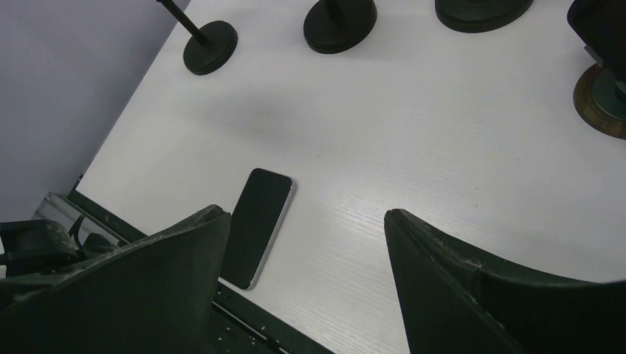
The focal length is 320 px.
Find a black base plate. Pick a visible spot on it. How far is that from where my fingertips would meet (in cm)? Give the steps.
Where the fingertips would meet: pixel (305, 214), depth ≈ 14.9 cm
Black base plate: pixel (203, 58), depth ≈ 55.8 cm
Ahead = object depth - fingertip depth = 55.8 - 14.9 = 40.9 cm
Right of the fingertips ≈ -18.6 cm
Down from the fingertips ≈ -22.4 cm
Straight-line distance = √(ahead² + right² + down²) = √(40.9² + (-18.6)² + (-22.4)²) = 50.2 cm
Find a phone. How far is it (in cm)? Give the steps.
Location: (259, 212)
Edges: (230, 282), (276, 173)
Apparent span = √((276 - 230)² + (282 - 173)²) = 118 px
Actual span ≈ 14.5 cm
Distance from the camera = focal length × actual span / apparent span = 320 × 14.5 / 118 = 39.3 cm
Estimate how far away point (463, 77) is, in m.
0.369
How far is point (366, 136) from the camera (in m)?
0.390
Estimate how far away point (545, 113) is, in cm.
31.8
